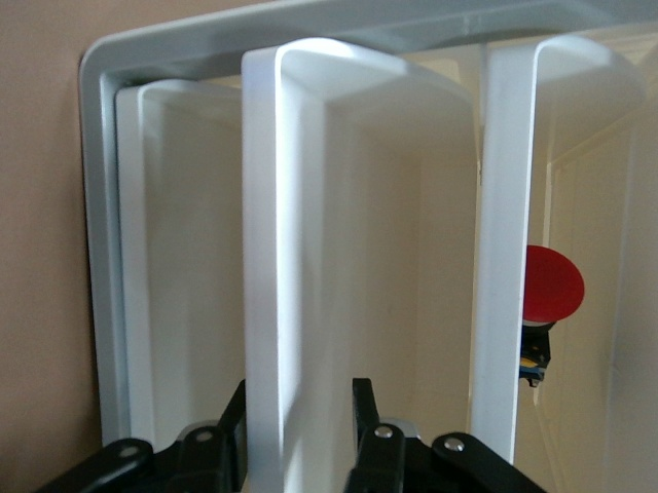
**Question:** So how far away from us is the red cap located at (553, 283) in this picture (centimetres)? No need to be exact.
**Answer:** 16 centimeters

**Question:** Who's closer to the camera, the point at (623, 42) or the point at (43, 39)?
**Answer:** The point at (623, 42)

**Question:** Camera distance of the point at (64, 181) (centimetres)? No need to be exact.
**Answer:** 15 centimeters

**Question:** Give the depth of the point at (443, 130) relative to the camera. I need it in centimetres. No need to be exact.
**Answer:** 20 centimeters

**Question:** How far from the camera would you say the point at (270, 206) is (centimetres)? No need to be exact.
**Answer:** 11 centimeters

